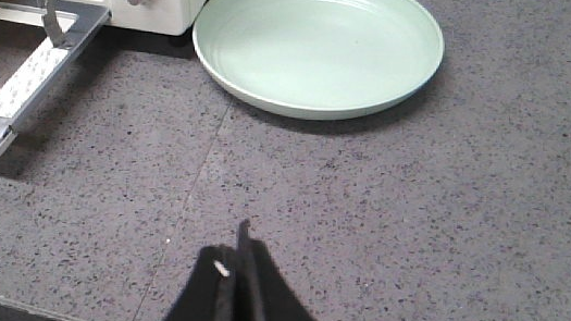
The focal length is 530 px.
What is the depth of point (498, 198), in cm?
33.8
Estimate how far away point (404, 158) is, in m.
0.36
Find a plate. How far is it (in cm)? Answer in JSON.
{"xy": [303, 45], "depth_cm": 45.6}
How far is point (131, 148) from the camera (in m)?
0.38
